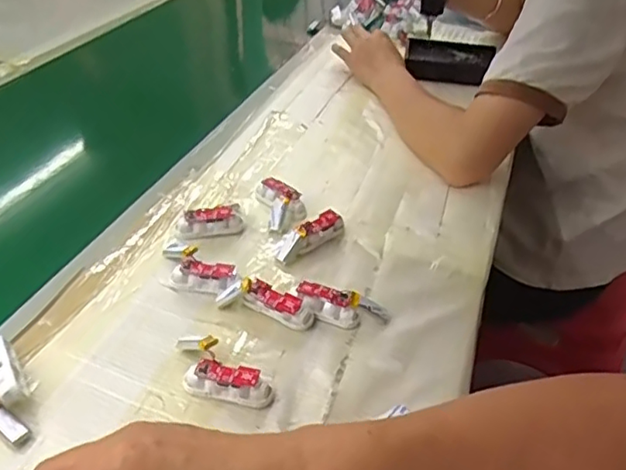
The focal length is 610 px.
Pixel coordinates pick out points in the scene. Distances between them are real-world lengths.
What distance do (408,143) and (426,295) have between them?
26.2 cm

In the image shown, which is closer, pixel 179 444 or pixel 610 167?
pixel 179 444

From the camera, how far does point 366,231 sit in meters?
0.592

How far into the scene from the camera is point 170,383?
43.5cm

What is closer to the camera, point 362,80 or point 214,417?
point 214,417

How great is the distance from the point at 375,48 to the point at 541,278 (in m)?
0.388

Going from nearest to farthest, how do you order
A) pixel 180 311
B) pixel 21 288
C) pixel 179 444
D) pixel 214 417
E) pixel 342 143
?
1. pixel 179 444
2. pixel 214 417
3. pixel 180 311
4. pixel 342 143
5. pixel 21 288

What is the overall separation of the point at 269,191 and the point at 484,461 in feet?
1.207

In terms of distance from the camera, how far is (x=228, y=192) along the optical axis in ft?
2.043

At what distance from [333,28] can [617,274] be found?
600mm

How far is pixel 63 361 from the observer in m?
0.442

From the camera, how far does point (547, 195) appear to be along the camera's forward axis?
0.818 m

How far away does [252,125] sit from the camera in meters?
0.743

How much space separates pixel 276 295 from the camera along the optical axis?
485 mm

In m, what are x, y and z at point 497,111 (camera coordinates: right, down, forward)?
(0.193, -0.130, 0.644)

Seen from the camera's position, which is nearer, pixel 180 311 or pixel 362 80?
pixel 180 311

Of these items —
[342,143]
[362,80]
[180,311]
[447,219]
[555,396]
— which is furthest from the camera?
[362,80]

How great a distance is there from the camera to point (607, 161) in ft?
2.495

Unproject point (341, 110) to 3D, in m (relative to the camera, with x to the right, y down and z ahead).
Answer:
(0.037, -0.161, 0.794)

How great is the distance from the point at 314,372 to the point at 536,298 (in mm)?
530

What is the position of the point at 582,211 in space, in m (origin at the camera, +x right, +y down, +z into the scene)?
(0.351, -0.031, 0.799)

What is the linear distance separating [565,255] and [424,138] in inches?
10.93

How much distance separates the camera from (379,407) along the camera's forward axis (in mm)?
433
